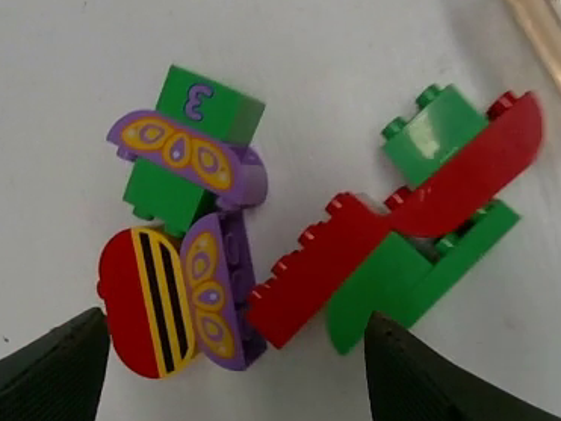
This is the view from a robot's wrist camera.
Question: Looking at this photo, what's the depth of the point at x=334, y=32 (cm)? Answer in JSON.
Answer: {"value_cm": 24.5}

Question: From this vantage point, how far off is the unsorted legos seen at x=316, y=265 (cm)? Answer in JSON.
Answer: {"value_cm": 22.0}

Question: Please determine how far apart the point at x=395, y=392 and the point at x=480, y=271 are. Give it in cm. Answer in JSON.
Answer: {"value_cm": 13.1}

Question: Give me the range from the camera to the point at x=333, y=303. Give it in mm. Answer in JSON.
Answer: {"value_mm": 219}

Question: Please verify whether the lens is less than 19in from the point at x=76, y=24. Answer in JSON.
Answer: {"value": true}

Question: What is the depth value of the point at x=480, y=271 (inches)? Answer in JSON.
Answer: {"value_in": 9.2}

